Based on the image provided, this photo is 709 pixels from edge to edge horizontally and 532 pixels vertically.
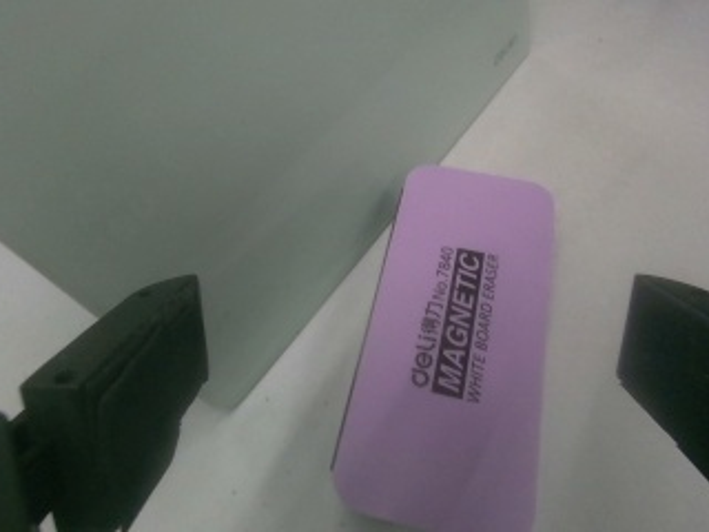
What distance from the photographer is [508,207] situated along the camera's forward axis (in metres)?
0.160

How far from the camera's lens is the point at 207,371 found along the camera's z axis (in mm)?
92

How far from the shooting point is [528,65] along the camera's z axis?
0.232 m

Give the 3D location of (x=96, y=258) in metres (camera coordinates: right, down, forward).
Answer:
(-0.057, -0.002, 0.107)

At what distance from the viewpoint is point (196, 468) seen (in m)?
0.150

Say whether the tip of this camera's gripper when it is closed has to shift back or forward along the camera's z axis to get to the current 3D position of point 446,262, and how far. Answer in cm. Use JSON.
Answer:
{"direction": "forward", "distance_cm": 3.7}

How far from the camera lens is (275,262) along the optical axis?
15.0 centimetres

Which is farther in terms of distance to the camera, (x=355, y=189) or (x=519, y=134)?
(x=519, y=134)

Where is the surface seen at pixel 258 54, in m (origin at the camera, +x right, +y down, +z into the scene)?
(-0.024, -0.053, 0.119)

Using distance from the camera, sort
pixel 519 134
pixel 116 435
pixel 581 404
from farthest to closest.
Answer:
1. pixel 519 134
2. pixel 581 404
3. pixel 116 435

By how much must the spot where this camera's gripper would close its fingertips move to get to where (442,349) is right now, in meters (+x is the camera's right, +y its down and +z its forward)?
(0.013, 0.016, 0.023)

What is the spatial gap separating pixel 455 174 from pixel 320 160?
0.159 ft

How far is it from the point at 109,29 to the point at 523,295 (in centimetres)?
12.3

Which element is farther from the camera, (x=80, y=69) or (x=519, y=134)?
(x=519, y=134)

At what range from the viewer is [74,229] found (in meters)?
0.101

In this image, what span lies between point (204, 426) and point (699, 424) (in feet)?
0.440

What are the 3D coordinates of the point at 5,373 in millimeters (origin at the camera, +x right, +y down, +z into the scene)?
(-121, 37, 168)

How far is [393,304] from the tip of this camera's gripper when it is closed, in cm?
3.1

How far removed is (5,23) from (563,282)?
17.2cm

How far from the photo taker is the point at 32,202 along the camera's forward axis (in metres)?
0.093

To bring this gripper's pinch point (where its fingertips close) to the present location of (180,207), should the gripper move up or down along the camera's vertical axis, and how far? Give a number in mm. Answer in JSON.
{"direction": "up", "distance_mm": 22}

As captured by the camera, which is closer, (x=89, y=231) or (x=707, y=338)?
(x=707, y=338)

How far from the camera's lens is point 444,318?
0.463 feet

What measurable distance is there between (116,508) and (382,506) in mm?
73

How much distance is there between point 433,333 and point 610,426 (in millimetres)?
69

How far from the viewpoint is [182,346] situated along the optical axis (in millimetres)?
84

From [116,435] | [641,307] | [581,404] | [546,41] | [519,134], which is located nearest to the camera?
[116,435]
